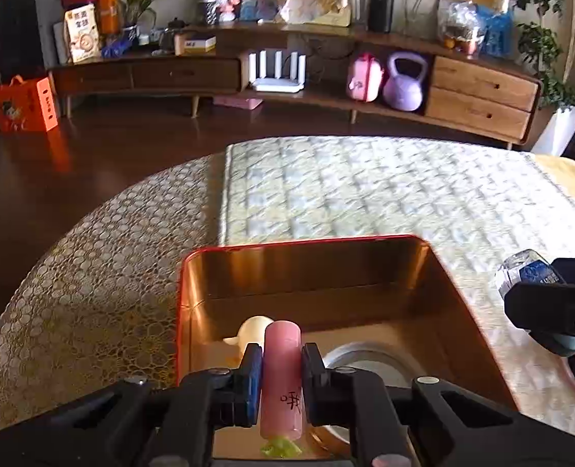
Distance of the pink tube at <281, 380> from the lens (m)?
0.132 metres.
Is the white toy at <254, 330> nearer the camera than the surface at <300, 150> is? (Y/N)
Y.
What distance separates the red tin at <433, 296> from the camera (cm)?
26.8 centimetres.
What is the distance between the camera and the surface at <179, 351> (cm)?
19.4 centimetres.
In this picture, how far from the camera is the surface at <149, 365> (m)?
0.255 metres.
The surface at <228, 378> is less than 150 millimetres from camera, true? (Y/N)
Y.
